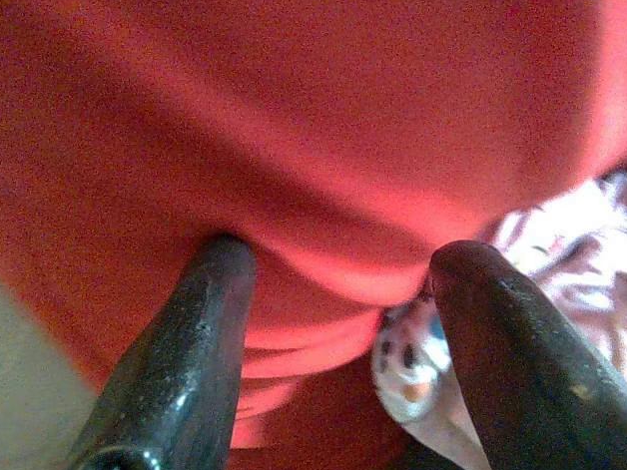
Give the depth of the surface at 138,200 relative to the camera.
Somewhere near 9.1cm.

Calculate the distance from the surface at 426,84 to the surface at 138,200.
It's about 6.6cm.

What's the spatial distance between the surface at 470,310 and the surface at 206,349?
It's about 5.1cm.

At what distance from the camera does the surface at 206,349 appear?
About 6.4cm.

